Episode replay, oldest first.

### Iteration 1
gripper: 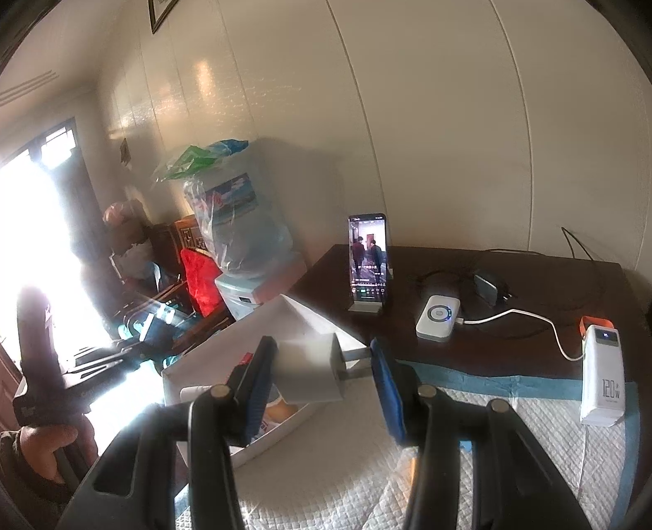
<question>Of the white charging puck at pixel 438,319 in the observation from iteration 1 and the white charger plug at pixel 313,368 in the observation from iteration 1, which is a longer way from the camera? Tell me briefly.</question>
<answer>The white charging puck is the farther one.</answer>

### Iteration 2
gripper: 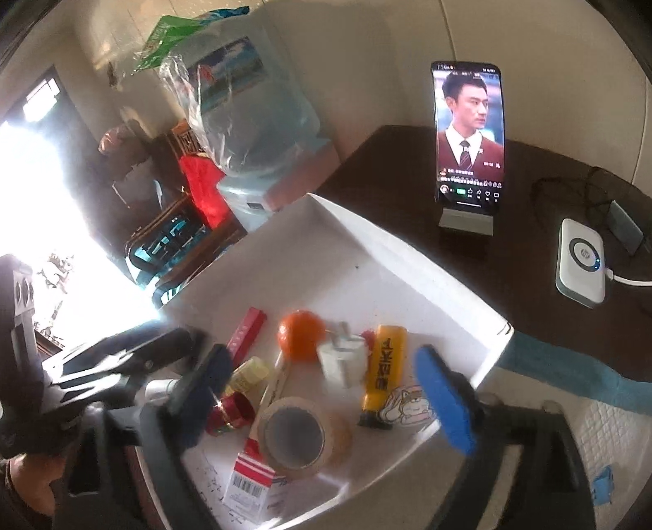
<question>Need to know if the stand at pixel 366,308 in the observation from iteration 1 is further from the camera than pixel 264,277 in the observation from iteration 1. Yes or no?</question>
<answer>no</answer>
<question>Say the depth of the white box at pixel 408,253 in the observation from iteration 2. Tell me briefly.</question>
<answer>It's roughly 0.196 metres from the lens.</answer>

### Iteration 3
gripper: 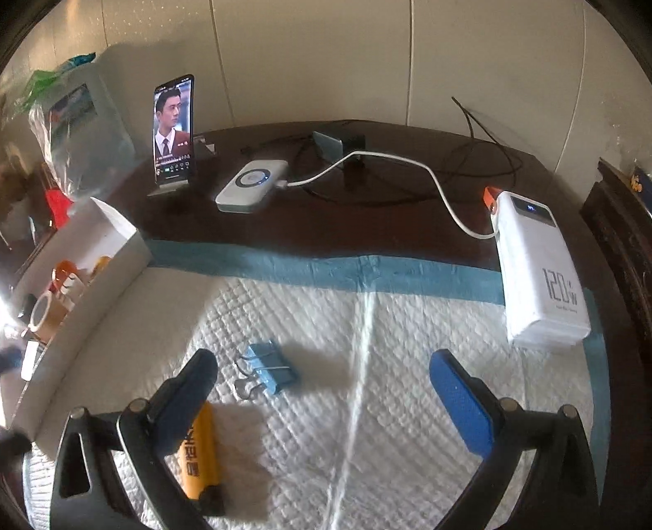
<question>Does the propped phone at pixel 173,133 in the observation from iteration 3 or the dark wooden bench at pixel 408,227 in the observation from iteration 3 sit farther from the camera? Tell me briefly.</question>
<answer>The propped phone is deeper.</answer>
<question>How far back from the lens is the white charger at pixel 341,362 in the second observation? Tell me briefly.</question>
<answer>The camera is 0.160 metres from the white charger at pixel 341,362 in the second observation.</answer>
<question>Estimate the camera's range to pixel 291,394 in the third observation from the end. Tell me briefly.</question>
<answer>It's 0.105 metres away.</answer>
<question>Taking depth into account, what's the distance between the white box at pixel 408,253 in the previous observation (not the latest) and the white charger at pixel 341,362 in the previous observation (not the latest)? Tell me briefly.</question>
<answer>Close to 0.100 metres.</answer>
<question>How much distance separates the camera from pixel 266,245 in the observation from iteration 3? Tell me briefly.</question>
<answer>0.223 metres or so.</answer>
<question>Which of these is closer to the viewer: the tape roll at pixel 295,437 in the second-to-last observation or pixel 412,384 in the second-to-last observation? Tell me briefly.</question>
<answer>Should be the tape roll at pixel 295,437 in the second-to-last observation.</answer>
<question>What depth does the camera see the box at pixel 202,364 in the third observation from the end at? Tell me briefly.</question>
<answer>It's 0.432 metres away.</answer>
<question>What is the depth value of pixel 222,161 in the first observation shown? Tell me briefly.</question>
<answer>Pixel 222,161 in the first observation shown sits about 0.648 metres away.</answer>
